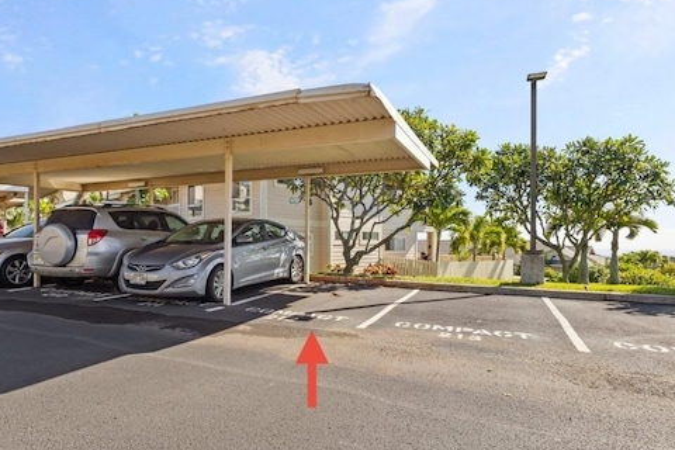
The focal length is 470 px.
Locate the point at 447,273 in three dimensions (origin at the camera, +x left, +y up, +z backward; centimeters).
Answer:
(-488, -217, -2094)

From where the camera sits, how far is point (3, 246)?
33.3ft

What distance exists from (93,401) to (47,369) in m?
1.16

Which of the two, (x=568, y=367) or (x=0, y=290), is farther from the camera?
(x=0, y=290)

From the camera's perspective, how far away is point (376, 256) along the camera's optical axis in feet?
73.5

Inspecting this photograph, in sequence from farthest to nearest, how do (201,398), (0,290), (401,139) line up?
1. (0,290)
2. (401,139)
3. (201,398)

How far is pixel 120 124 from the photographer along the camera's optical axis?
7153 millimetres

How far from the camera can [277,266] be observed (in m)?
10.1

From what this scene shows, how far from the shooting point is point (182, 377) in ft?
13.5

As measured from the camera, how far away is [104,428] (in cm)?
308

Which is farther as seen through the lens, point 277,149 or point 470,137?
point 470,137

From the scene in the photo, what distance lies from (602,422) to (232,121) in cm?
584

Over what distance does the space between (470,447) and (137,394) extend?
259 centimetres

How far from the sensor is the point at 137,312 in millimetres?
7166

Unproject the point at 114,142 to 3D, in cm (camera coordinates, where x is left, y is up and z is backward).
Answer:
(407, 150, -840)

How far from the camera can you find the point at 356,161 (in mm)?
10149

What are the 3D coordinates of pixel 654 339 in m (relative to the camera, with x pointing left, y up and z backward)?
(-3.94, -1.44, -5.97)

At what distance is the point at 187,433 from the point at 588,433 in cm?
267

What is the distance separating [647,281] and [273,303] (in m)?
22.4

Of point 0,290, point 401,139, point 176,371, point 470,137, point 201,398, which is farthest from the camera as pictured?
point 470,137

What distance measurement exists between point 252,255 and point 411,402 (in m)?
6.02

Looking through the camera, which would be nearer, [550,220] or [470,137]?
[470,137]

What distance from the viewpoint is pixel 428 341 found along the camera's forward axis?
565cm
